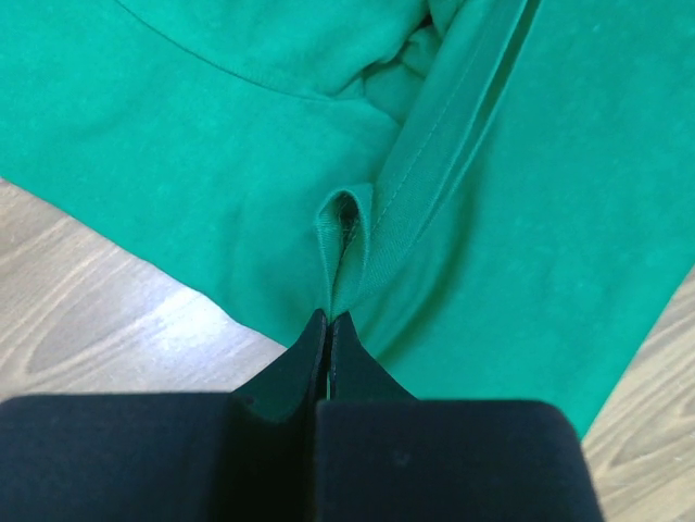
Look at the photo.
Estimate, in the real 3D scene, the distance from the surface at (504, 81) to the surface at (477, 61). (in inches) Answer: Best guess: 0.5 inches.
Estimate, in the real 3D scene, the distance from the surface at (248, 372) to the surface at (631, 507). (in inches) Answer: Best guess: 8.2 inches.
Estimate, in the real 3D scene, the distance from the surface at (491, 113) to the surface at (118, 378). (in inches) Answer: Best guess: 8.2 inches.
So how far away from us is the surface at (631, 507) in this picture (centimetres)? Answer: I'd say 21.8 centimetres.
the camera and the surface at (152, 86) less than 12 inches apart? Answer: yep
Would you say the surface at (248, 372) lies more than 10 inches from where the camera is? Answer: nope
